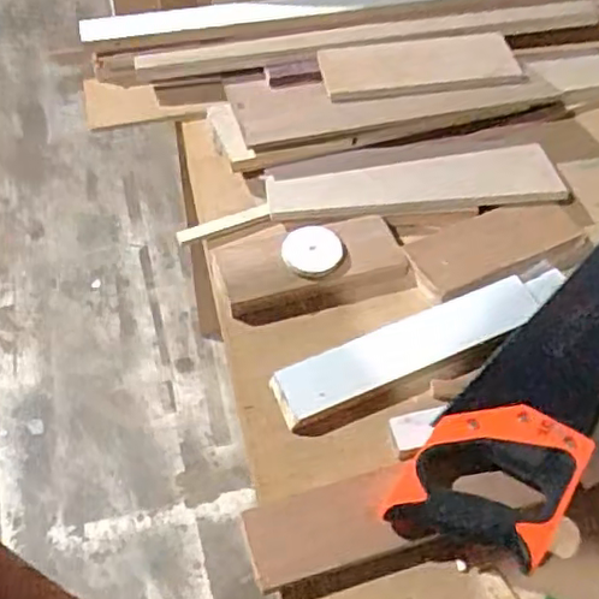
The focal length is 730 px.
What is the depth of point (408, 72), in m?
0.826
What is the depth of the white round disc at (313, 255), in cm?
70.8
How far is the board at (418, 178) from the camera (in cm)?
76.5
